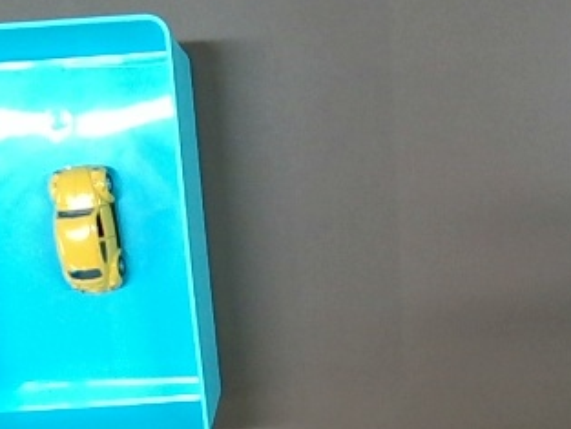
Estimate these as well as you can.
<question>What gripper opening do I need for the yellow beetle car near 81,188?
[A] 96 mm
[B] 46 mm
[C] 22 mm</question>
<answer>[B]</answer>
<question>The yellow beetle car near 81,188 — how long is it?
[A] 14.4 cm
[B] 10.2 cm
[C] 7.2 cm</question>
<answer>[B]</answer>
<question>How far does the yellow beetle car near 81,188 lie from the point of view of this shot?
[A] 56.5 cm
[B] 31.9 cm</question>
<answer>[A]</answer>
